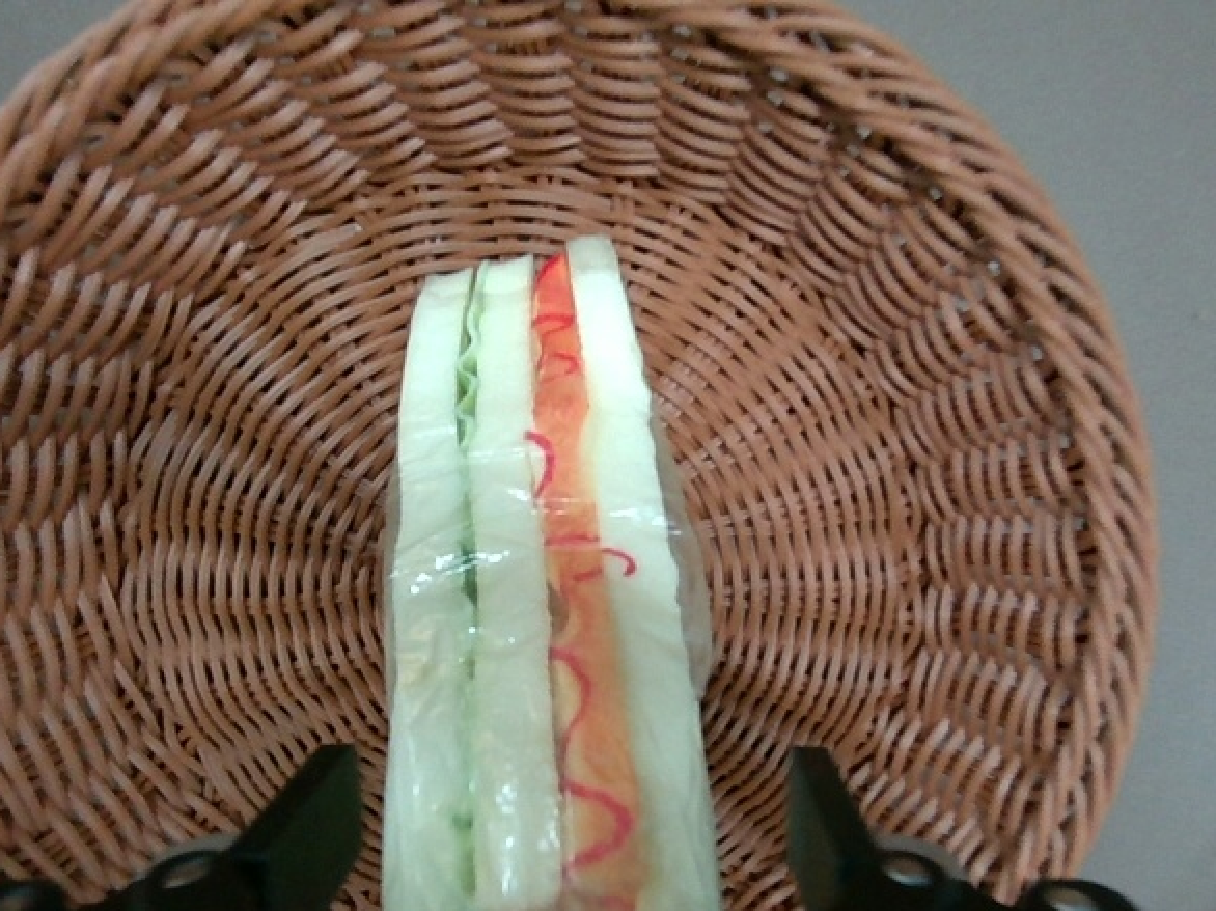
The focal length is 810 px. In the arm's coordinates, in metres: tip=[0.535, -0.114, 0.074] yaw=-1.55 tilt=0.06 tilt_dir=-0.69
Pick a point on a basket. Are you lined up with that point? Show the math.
Basket: pixel (905, 416)
Spot straight below the gripper: (580, 766)
Gap right in the image: about 0.085 m
Gap up in the image: about 0.069 m
Image right, in the arm's axes = (cos(yaw), sin(yaw)) = (cos(-1.55), sin(-1.55)) = (0.021, -1.000)
Image up, in the arm's axes = (-sin(yaw), cos(yaw)) = (1.000, 0.021)
Move = gap right * image right + gap up * image up = 0.085 * (0.021, -1.000) + 0.069 * (1.000, 0.021) = (0.071, -0.084) m
Goal = tip + move = (0.535, -0.114) + (0.071, -0.084) = (0.606, -0.198) m
Distance to move = sqrt(0.071^2 + (-0.084)^2) = 0.110 m
Lined up (within 0.02 m)? 0.110 >= 0.02, so no
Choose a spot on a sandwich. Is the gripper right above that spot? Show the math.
Sandwich: pixel (550, 685)
Spot straight below the gripper: (580, 766)
Gap right in the image: about -0.003 m
Gap up in the image: about 0.030 m
Image right, in the arm's axes = (cos(yaw), sin(yaw)) = (cos(-1.55), sin(-1.55)) = (0.021, -1.000)
Image up, in the arm's axes = (-sin(yaw), cos(yaw)) = (1.000, 0.021)
Move = gap right * image right + gap up * image up = -0.003 * (0.021, -1.000) + 0.030 * (1.000, 0.021) = (0.030, 0.004) m
Goal = tip + move = (0.535, -0.114) + (0.030, 0.004) = (0.565, -0.110) m
Distance to move = sqrt(0.030^2 + 0.004^2) = 0.030 m
Lined up (within 0.02 m)? 0.030 >= 0.02, so no
